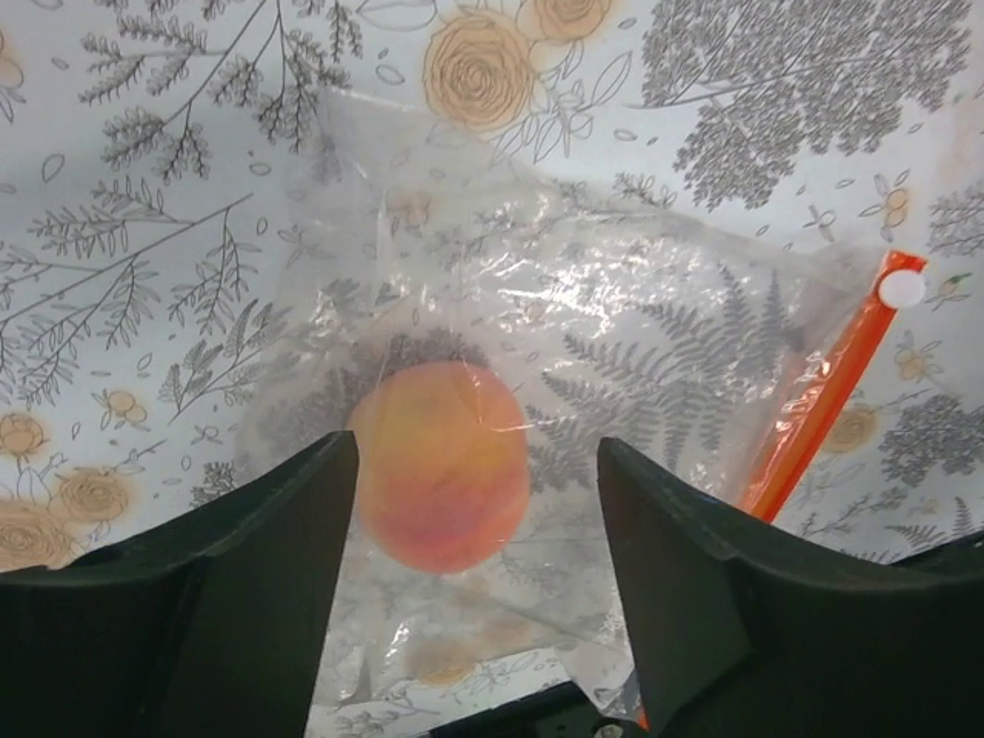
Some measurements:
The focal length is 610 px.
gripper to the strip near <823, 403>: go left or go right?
Right
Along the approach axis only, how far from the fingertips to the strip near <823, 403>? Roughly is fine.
4 in
